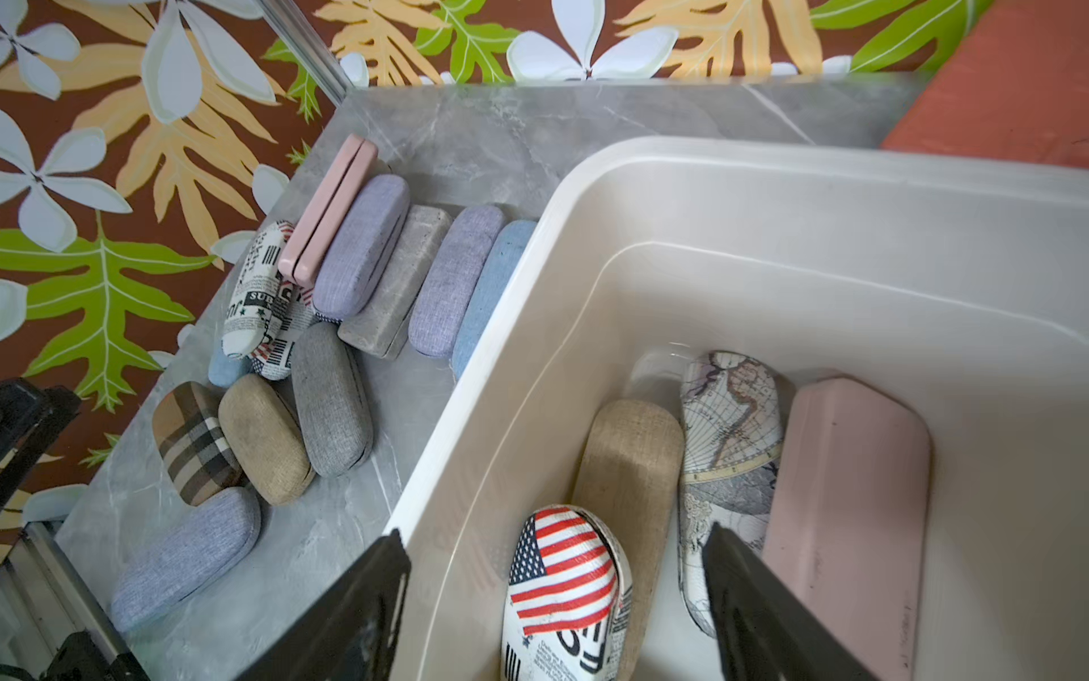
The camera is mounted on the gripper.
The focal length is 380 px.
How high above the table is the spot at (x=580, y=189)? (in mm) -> Approximately 176 millimetres.
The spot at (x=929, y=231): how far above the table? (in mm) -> Approximately 157 millimetres.
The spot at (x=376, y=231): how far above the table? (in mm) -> Approximately 63 millimetres.
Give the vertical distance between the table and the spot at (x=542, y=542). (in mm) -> Approximately 102 millimetres.
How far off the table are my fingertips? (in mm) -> Approximately 203 millimetres.
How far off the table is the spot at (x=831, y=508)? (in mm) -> Approximately 55 millimetres.
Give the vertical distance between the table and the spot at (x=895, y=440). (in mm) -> Approximately 43 millimetres.
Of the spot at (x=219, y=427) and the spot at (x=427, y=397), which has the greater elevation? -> The spot at (x=219, y=427).
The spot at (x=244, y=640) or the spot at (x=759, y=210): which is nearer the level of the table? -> The spot at (x=244, y=640).
